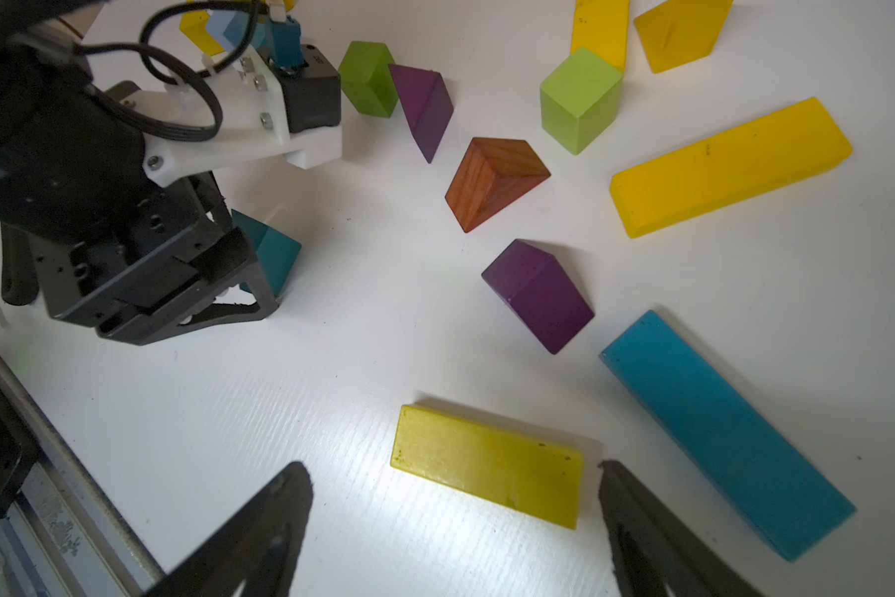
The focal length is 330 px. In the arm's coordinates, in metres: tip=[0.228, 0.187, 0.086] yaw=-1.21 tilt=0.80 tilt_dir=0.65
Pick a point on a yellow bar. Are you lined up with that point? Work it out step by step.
Yellow bar: at (487, 468)
Going straight down, the gripper lands at: (490, 451)
Error right in the image ≈ -0.002 m
Error up in the image ≈ -0.007 m
Image right, in the arm's axes = (cos(yaw), sin(yaw)) = (cos(-1.21), sin(-1.21)) = (0.353, -0.936)
Image up, in the arm's axes = (-sin(yaw), cos(yaw)) = (0.936, 0.353)
Move = error right · image right + error up · image up = -0.002 · (0.353, -0.936) + (-0.007) · (0.936, 0.353) = (-0.007, -0.001) m
Goal = tip + move = (0.228, 0.187) + (-0.007, -0.001) = (0.221, 0.186) m
Distance to move = √((-0.007)² + (-0.001)²) = 0.007 m
Lined up (within 0.02 m)? 0.007 < 0.02, so yes
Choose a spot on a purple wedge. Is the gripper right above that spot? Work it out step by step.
Purple wedge: at (538, 295)
Going straight down, the gripper lands at: (490, 451)
Error right in the image ≈ 0.027 m
Error up in the image ≈ 0.066 m
Image right, in the arm's axes = (cos(yaw), sin(yaw)) = (cos(-1.21), sin(-1.21)) = (0.353, -0.936)
Image up, in the arm's axes = (-sin(yaw), cos(yaw)) = (0.936, 0.353)
Move = error right · image right + error up · image up = 0.027 · (0.353, -0.936) + 0.066 · (0.936, 0.353) = (0.071, -0.002) m
Goal = tip + move = (0.228, 0.187) + (0.071, -0.002) = (0.299, 0.185) m
Distance to move = √(0.071² + (-0.002)²) = 0.071 m
Lined up (within 0.02 m)? 0.071 ≥ 0.02, so no
